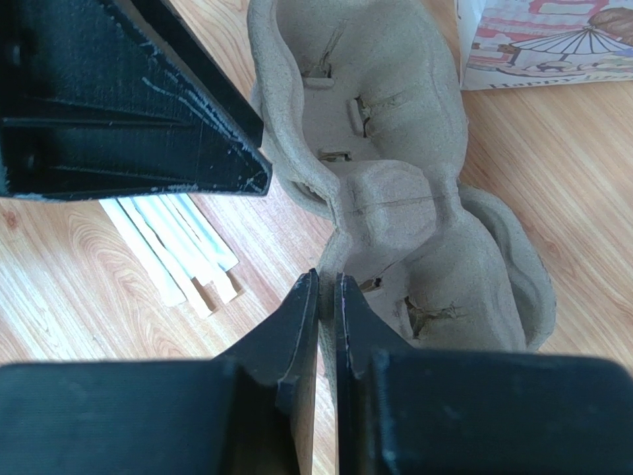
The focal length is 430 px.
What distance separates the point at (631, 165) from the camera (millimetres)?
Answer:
252 mm
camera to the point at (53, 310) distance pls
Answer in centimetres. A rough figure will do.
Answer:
37 cm
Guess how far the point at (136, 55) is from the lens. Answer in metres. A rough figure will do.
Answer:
0.12 m
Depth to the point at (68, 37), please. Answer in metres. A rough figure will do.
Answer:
0.11 m
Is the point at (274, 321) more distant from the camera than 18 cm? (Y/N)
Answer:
N
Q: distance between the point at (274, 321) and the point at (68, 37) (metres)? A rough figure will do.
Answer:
0.09 m
